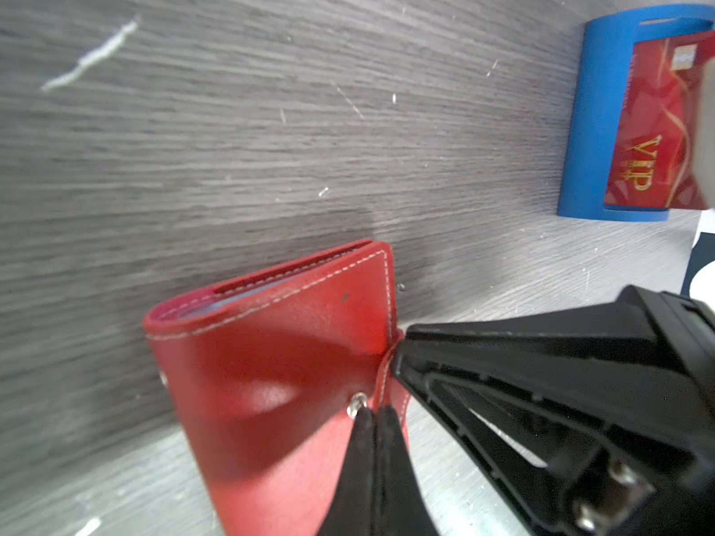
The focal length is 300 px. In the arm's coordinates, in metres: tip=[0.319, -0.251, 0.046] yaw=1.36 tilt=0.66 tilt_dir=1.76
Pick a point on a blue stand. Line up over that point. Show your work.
Blue stand: at (593, 117)
Going straight down, the gripper lands at: (324, 384)
Offset right in the picture ≈ 0.168 m
Offset up in the picture ≈ 0.107 m
Picture right, in the arm's axes = (cos(yaw), sin(yaw)) = (cos(1.36), sin(1.36)) = (0.209, 0.978)
Picture up, in the arm's axes = (-sin(yaw), cos(yaw)) = (-0.978, 0.209)
Move = offset right × picture right + offset up × picture up = 0.168 × (0.209, 0.978) + 0.107 × (-0.978, 0.209) = (-0.070, 0.187) m
Goal = tip + move = (0.319, -0.251) + (-0.070, 0.187) = (0.249, -0.064) m
Distance to move = √((-0.070)² + 0.187²) = 0.200 m
Lined up already (within 0.02 m)? 0.200 ≥ 0.02, so no
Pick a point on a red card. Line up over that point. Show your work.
Red card: at (649, 139)
Going straight down, the gripper lands at: (324, 384)
Offset right in the picture ≈ 0.185 m
Offset up in the picture ≈ 0.094 m
Picture right, in the arm's axes = (cos(yaw), sin(yaw)) = (cos(1.36), sin(1.36)) = (0.209, 0.978)
Picture up, in the arm's axes = (-sin(yaw), cos(yaw)) = (-0.978, 0.209)
Move = offset right × picture right + offset up × picture up = 0.185 × (0.209, 0.978) + 0.094 × (-0.978, 0.209) = (-0.053, 0.201) m
Goal = tip + move = (0.319, -0.251) + (-0.053, 0.201) = (0.266, -0.050) m
Distance to move = √((-0.053)² + 0.201²) = 0.208 m
Lined up already (within 0.02 m)? 0.208 ≥ 0.02, so no
